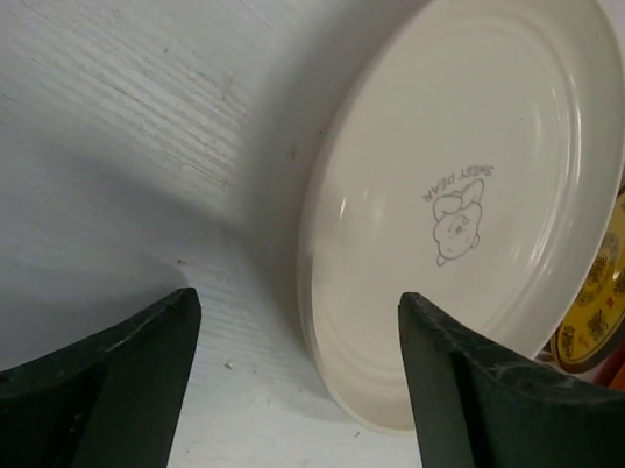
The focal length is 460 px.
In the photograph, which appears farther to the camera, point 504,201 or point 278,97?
point 504,201

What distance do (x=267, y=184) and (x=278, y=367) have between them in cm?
7.6

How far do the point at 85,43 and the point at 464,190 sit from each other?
0.157 m

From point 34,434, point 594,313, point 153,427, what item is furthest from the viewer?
point 594,313

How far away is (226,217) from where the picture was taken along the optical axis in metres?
0.149

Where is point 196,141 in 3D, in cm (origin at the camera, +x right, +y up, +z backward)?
(-3.4, 2.7, -13.6)

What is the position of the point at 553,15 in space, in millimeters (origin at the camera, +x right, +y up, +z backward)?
(98, 89, -186)

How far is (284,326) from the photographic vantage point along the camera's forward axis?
0.177m

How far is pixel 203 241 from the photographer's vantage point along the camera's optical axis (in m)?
0.147

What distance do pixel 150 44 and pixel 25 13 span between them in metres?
0.028

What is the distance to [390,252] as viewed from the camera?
0.190 m

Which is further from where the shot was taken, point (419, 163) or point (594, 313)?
point (594, 313)

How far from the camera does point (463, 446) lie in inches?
3.17

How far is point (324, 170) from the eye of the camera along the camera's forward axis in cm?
15.1

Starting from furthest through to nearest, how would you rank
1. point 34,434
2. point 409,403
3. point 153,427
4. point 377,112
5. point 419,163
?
point 409,403
point 419,163
point 377,112
point 153,427
point 34,434

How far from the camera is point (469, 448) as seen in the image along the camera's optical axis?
0.253 feet

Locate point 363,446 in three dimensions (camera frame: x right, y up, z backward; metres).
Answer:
(0.027, -0.110, -0.232)

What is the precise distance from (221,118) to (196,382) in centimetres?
9.2

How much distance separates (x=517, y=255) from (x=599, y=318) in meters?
0.156

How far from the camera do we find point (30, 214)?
11.8 cm

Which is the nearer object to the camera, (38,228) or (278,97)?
(38,228)

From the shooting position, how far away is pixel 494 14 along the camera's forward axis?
17.3 centimetres

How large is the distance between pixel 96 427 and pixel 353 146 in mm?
116
